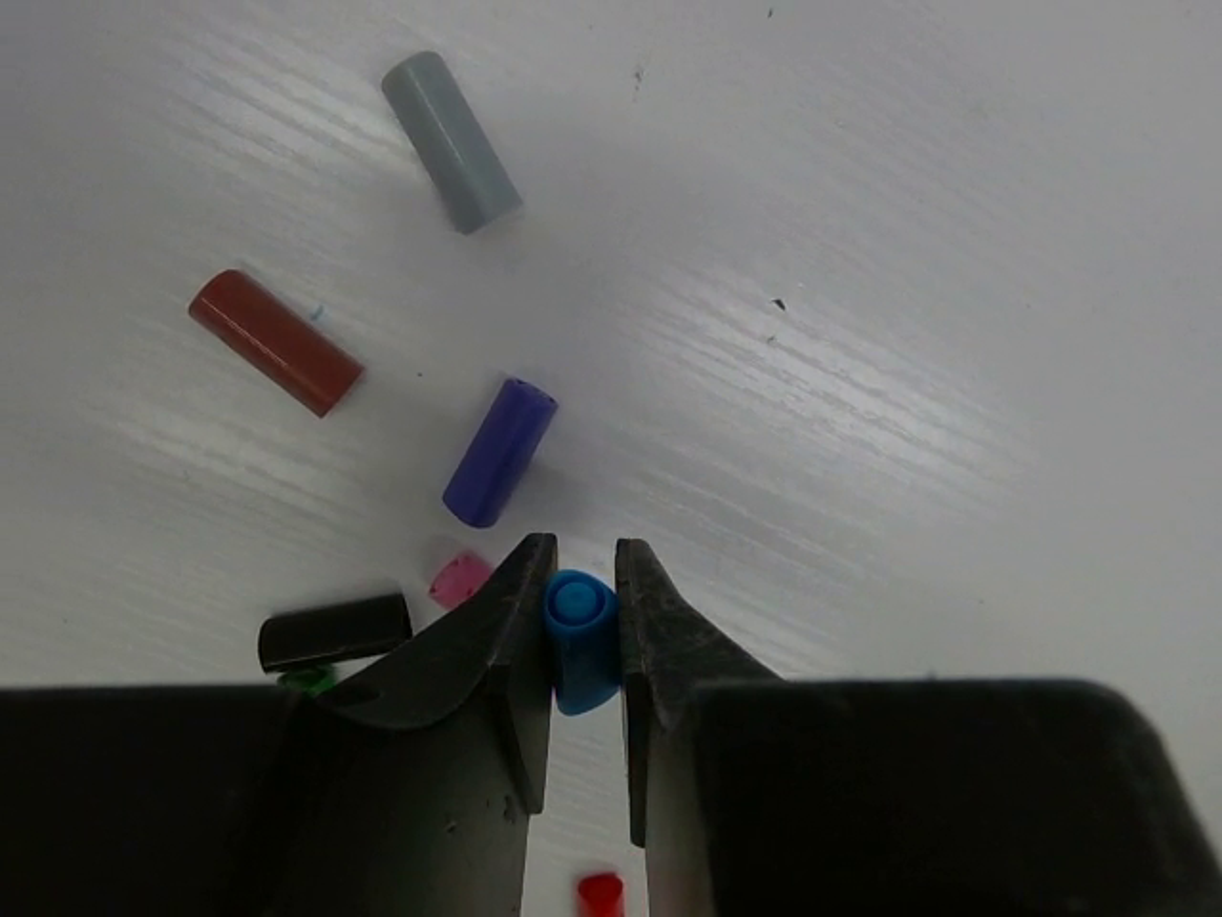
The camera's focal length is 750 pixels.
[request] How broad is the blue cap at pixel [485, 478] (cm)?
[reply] About 1.2cm
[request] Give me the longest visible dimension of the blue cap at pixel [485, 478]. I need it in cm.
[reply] About 3.1cm
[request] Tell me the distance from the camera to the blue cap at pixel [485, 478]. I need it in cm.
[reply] About 15.3cm
